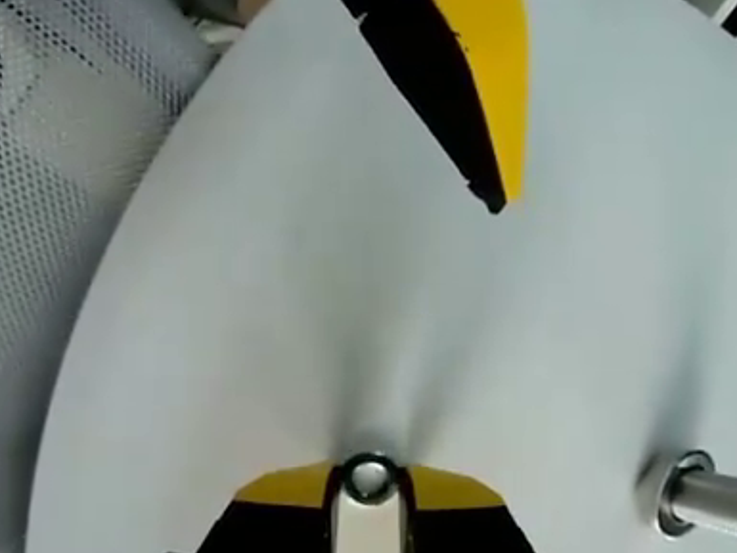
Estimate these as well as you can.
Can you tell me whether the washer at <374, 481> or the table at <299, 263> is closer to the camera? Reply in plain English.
Weighing the washer at <374, 481> against the table at <299, 263> for camera distance, the nearer is the washer.
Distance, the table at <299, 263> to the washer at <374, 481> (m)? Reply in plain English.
From the table at <299, 263> to the washer at <374, 481> it is 0.08 m.
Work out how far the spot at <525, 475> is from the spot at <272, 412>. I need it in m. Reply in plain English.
distance from the spot at <525, 475> to the spot at <272, 412> is roughly 0.09 m
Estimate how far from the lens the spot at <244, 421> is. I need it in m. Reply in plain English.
In camera coordinates, the spot at <244, 421> has a depth of 0.12 m.
